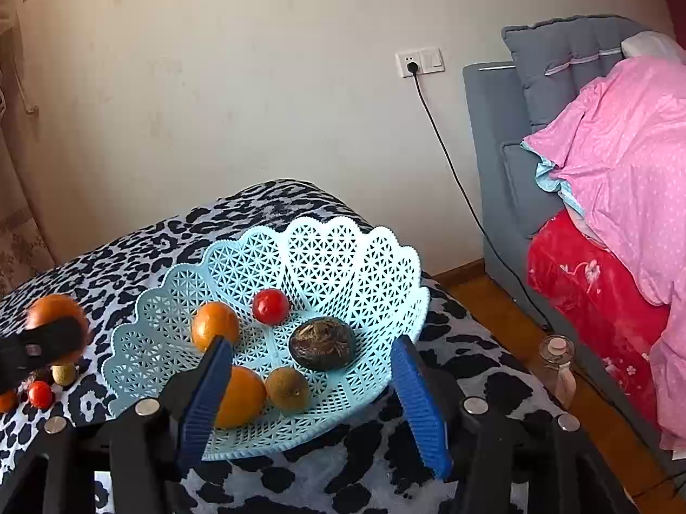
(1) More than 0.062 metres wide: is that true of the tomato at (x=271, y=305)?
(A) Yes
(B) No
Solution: B
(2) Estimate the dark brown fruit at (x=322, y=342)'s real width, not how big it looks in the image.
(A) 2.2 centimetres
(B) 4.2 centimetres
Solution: B
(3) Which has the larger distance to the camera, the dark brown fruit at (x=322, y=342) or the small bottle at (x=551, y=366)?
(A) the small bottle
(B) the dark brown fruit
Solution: A
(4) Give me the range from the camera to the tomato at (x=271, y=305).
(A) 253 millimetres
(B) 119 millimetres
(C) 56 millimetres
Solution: A
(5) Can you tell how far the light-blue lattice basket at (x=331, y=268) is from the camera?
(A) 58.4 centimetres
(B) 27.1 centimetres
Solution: B
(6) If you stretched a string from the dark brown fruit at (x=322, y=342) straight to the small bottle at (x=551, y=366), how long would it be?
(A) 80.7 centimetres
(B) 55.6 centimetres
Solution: A
